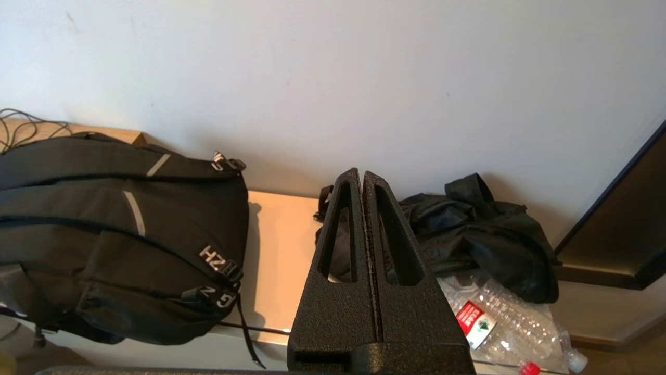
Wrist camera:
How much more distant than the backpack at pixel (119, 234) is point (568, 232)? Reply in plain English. Approximately 34.5cm.
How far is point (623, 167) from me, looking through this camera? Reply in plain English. The depth is 65.7cm.
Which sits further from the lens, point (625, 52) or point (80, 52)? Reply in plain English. Point (80, 52) is deeper.
